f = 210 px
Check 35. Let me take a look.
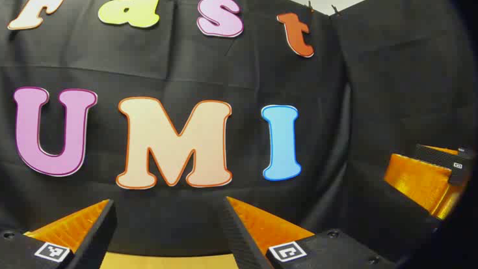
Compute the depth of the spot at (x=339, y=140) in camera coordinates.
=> Approximately 82.3 cm
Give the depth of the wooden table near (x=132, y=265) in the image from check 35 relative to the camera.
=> Approximately 47.0 cm
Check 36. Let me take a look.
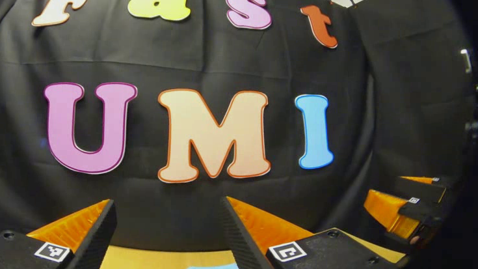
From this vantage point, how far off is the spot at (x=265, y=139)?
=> Approximately 64.9 cm
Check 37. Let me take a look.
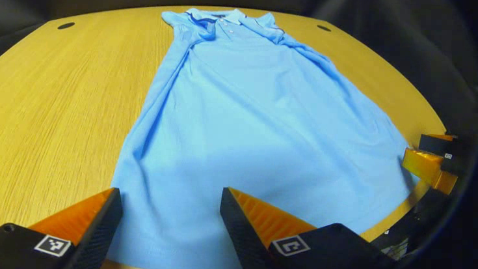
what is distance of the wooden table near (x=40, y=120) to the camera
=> Approximately 15.0 cm
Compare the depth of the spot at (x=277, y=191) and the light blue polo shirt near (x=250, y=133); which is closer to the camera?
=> The spot at (x=277, y=191)
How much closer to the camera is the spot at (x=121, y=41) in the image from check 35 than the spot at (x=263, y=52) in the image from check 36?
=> 16.0 cm
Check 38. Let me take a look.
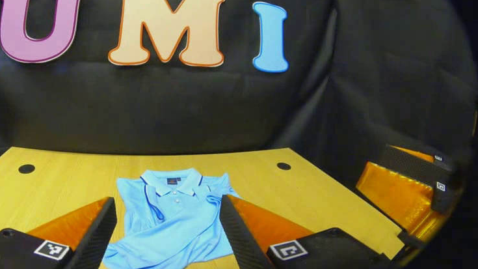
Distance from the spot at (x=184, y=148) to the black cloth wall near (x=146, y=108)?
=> Approximately 21.1 cm
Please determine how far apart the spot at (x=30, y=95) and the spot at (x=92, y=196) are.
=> Approximately 38.3 cm
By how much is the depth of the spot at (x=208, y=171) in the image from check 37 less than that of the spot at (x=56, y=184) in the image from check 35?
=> 24.1 cm
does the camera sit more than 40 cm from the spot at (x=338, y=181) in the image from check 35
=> Yep
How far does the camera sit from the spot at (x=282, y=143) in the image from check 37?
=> Approximately 20.8 cm
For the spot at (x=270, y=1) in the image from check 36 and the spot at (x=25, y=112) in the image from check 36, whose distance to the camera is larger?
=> The spot at (x=270, y=1) in the image from check 36
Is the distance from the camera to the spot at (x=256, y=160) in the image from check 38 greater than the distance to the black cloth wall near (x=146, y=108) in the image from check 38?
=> Yep
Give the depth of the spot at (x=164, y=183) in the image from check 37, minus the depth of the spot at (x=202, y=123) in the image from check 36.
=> -43.1 cm
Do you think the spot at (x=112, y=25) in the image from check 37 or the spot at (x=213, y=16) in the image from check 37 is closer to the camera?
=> The spot at (x=112, y=25) in the image from check 37
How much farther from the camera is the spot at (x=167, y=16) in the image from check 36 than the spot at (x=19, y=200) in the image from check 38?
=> 36.3 cm
